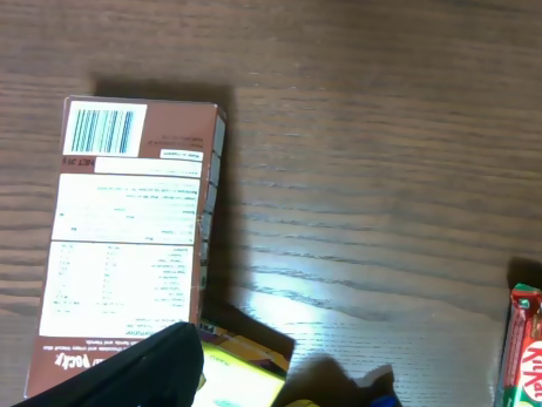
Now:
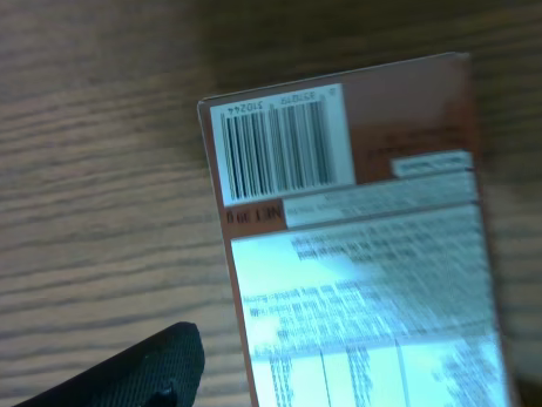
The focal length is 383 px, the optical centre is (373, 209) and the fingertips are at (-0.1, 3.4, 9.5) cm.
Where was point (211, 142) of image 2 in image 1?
[66, 119]
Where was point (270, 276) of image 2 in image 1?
[77, 196]
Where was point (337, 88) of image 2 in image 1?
[144, 107]
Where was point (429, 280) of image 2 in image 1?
[162, 213]
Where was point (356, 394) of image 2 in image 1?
[106, 268]
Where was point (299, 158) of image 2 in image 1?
[112, 138]
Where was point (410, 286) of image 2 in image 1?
[152, 215]
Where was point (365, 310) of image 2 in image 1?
[124, 223]
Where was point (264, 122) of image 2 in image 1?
[99, 115]
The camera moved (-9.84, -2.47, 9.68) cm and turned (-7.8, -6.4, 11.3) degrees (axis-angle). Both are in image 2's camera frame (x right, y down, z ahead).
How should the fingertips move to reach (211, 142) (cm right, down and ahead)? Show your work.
Same point in image 1: (66, 119)
Lens distortion: small
With the camera's turn undone = (66, 119) rotated by (7.8, 6.4, -11.3) degrees = (107, 128)
Parallax in x = 107 - 211 = -104 px
Pixels from centre = 107 - 373 = -266 px
Depth = (focal length * move right - pixels from centre * move ahead) / parallax = (383 * (-9.84) - (-266) * 9.68) / (-104) = (-3768.72 - (-2574.88)) / (-104) = -1193.84 / (-104) = 11.5 cm
Right of the camera = (x - centre x) * depth / focal length = (211 - 373) * 11.5 / 383 = -4.9 cm
Down from the camera = (y - centre y) * depth / focal length = (142 - 209) * 11.5 / 383 = -2.0 cm
Offset = (right, down, depth) - fingertips = (-4.9, -2.0, 11.5) - (-0.1, 3.4, 9.5) = (-4.8, -5.4, 2.0) cm
Between the fingers? no
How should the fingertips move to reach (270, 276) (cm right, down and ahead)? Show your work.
Same point in image 1: (77, 196)
Lens distortion: small
With the camera's turn undone = (77, 196) rotated by (7.8, 6.4, -11.3) degrees = (137, 197)
Parallax in x = 137 - 270 = -133 px
Pixels from centre = 137 - 373 = -236 px
Depth = (focal length * move right - pixels from centre * move ahead) / parallax = (383 * (-9.84) - (-236) * 9.68) / (-133) = (-3768.72 - (-2284.48)) / (-133) = -1484.24 / (-133) = 11.2 cm
Right of the camera = (x - centre x) * depth / focal length = (270 - 373) * 11.2 / 383 = -3.0 cm
Down from the camera = (y - centre y) * depth / focal length = (276 - 209) * 11.2 / 383 = 2.0 cm
Offset = (right, down, depth) - fingertips = (-3.0, 2.0, 11.2) - (-0.1, 3.4, 9.5) = (-2.9, -1.4, 1.7) cm
Between the fingers? no
